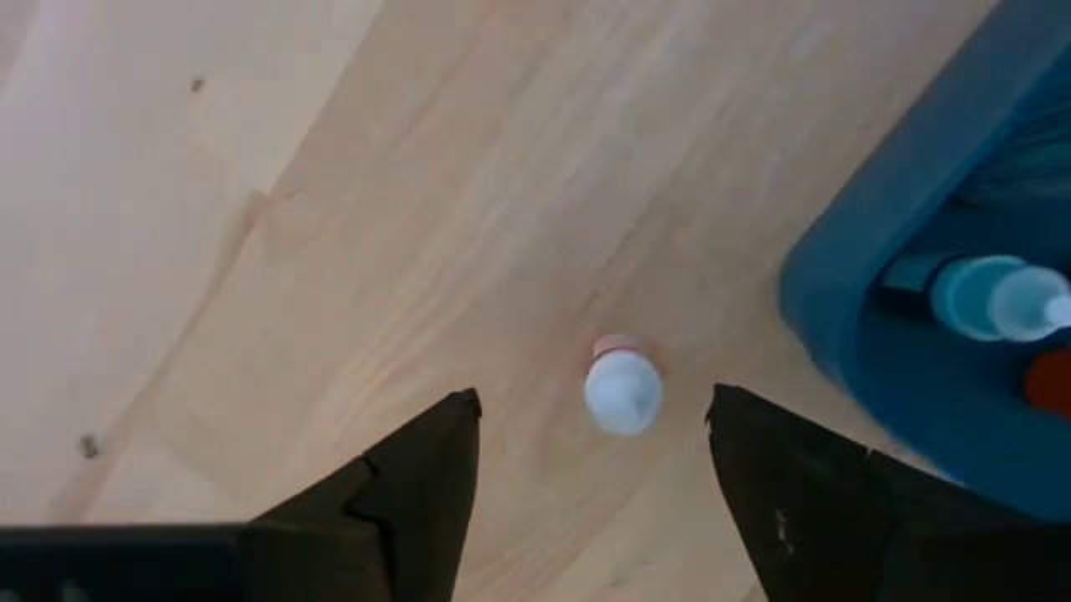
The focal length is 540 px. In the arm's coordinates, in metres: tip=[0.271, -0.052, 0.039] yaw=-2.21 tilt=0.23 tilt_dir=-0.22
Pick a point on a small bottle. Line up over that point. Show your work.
Small bottle: pixel (623, 385)
Going straight down, the gripper lands at: (590, 378)
Offset right in the image ≈ 0.007 m
Offset up in the image ≈ -0.001 m
Image right, in the arm's axes = (cos(yaw), sin(yaw)) = (cos(-2.21), sin(-2.21)) = (-0.597, -0.803)
Image up, in the arm's axes = (-sin(yaw), cos(yaw)) = (0.803, -0.597)
Move = offset right · image right + offset up · image up = 0.007 · (-0.597, -0.803) + (-0.001) · (0.803, -0.597) = (-0.005, -0.005) m
New position = tip + move = (0.271, -0.052) + (-0.005, -0.005) = (0.266, -0.057) m
Distance to move = √((-0.005)² + (-0.005)²) = 0.007 m
Lined up already (within 0.02 m)? 0.007 < 0.02, so yes
